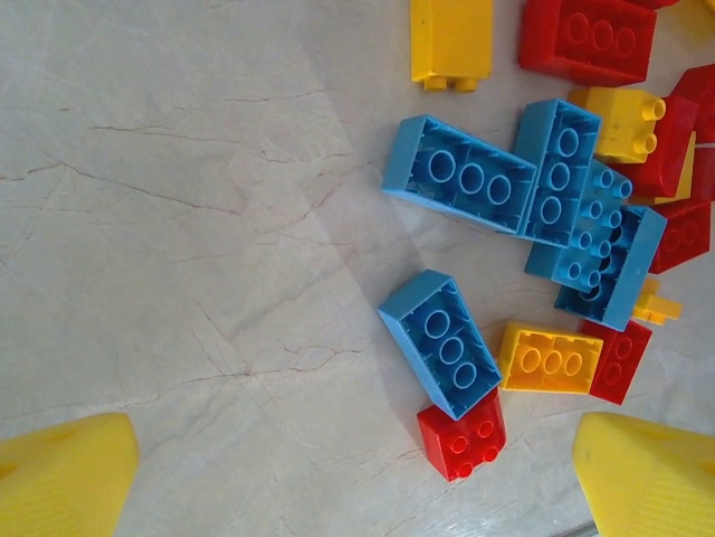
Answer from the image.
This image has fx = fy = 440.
What's the camera depth reading for point (467, 207)? (in cm) Digits only.
19

Out of point (351, 63) and point (20, 282), which is closer in?
point (20, 282)

Point (473, 368) is how far from the camera? (in cm) Digits only.
20

How long would a straight line from point (467, 207) to point (473, 368) be? (in cm) Digits only.
7

How far is it from point (171, 275) over to point (183, 142)? (in cm) Digits only.
5

camera to point (183, 142) distance pls
(in cm) Digits only.
16

